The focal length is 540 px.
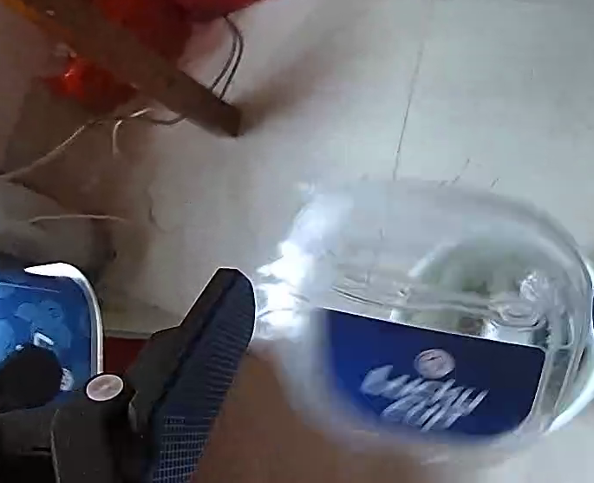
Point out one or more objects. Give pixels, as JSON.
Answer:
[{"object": "blue label", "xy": [435, 377]}]

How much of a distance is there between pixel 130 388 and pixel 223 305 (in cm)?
2.9

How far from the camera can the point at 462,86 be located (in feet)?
2.040

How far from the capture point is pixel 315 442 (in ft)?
2.102

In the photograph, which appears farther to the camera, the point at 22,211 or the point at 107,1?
the point at 107,1

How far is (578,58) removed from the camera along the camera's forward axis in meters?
0.554

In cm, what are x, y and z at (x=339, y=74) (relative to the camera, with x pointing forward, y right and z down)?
(71.0, 5.5, -22.9)

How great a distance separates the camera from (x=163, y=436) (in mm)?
83

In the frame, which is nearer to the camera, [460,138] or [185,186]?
[460,138]

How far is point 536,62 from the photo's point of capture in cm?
57.9

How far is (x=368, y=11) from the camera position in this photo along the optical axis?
2.316 ft

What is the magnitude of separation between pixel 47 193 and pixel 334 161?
555 millimetres

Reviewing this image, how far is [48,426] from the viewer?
0.266ft

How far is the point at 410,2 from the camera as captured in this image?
0.677 m

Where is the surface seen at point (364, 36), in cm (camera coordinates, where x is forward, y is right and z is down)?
(70.1, 8.9, -28.3)

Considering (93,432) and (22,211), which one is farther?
(22,211)

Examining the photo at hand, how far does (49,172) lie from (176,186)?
32.0 centimetres

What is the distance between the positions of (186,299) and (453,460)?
422mm
